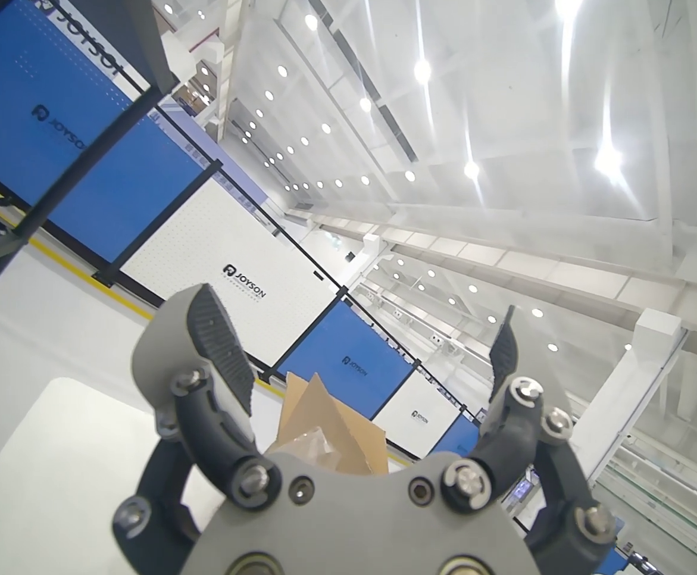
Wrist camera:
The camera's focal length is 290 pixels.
(1) how far is the spot at pixel (582, 210) from the spot at pixel (565, 257) in real life
I need it in cm. Format: JSON
Solution: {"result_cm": 166}
(2) Give the depth of the spot at pixel (504, 261) relative to the camera. I need it in cm. Format: JSON
Solution: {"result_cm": 907}
(3) Guess how far the spot at pixel (50, 284) is from the lens. I need it in cm. Format: JSON
Solution: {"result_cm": 158}
(4) what is distance of the spot at pixel (274, 143) to the camera
I need it in cm. Format: JSON
Solution: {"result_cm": 1374}
(5) What depth would a depth sensor at the camera report for the spot at pixel (80, 409), in cm? Format: JSON
Solution: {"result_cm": 42}
(6) How far back from the lens is the spot at pixel (582, 210), in cm? Format: JSON
Solution: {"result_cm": 701}
(7) When you look at this photo, can you tell me which of the two, the spot at pixel (253, 349) or the spot at pixel (565, 257), is positioned farther away from the camera that took it? Format: JSON
Solution: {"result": "spot at pixel (565, 257)"}
